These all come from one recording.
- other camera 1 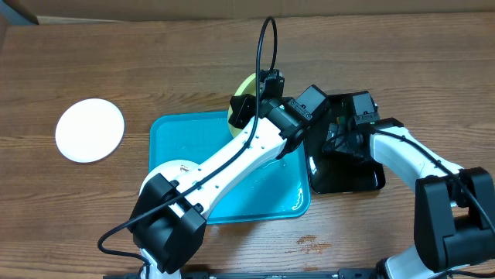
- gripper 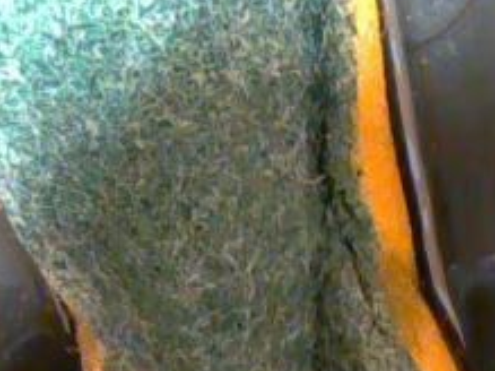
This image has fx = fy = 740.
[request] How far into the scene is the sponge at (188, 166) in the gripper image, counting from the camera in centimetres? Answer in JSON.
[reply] {"estimate_cm": 8.9}
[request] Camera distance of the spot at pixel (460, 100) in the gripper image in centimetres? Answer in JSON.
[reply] {"estimate_cm": 9.9}
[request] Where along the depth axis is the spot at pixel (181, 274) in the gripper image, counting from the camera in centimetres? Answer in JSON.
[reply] {"estimate_cm": 9.0}
